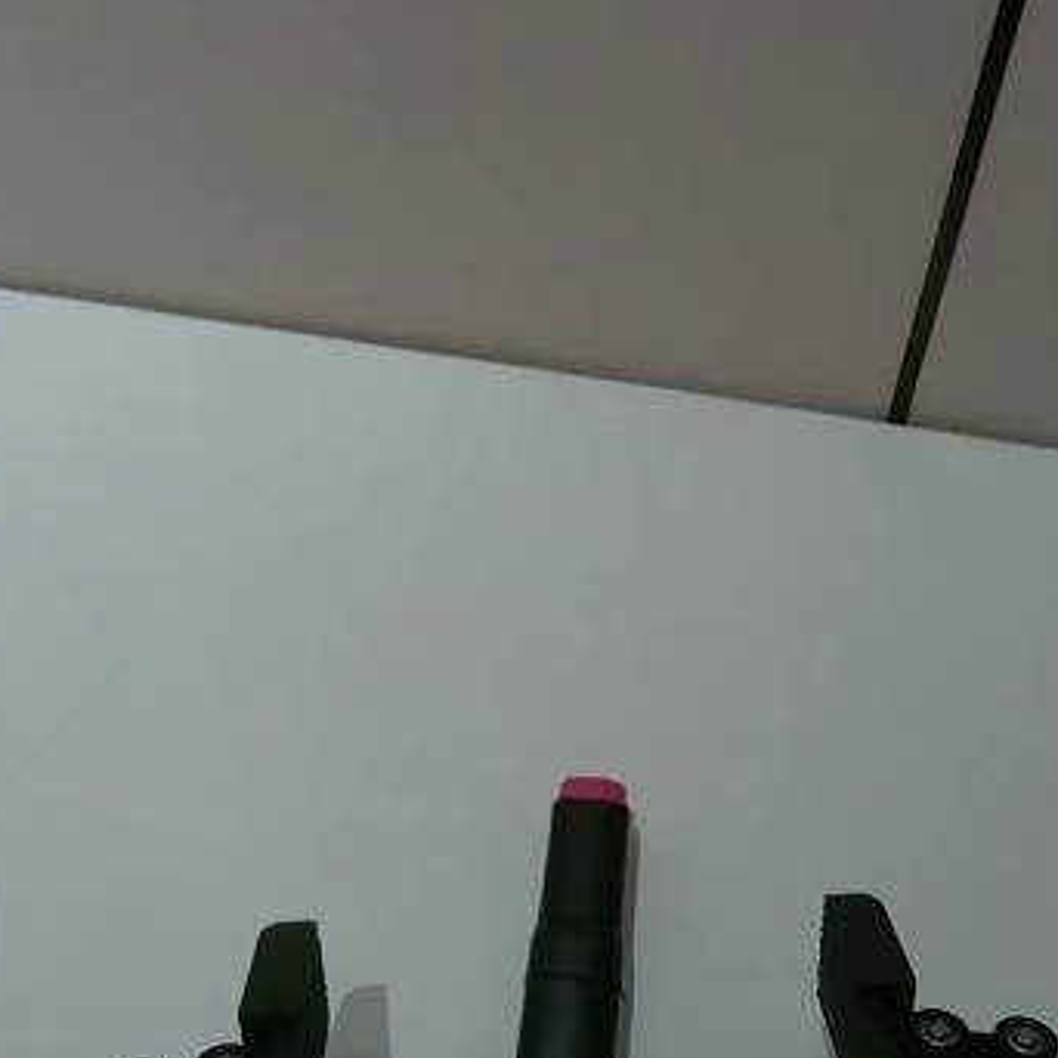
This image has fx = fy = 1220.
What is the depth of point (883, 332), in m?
0.27
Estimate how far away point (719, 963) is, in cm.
21.4
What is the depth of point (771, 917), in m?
0.22
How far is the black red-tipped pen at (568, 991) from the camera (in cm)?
19.6
